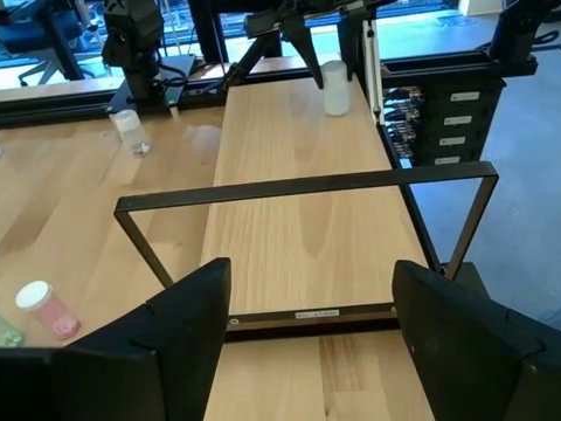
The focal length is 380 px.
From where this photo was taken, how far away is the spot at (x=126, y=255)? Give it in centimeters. 42.6 centimeters.
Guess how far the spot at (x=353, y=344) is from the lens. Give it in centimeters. 32.3 centimeters.
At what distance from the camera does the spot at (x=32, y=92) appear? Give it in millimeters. 755 millimeters.
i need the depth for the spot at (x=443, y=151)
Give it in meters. 0.717 meters.
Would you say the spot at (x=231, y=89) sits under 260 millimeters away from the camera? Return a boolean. False
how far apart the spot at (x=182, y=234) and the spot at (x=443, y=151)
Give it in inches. 20.7 inches.
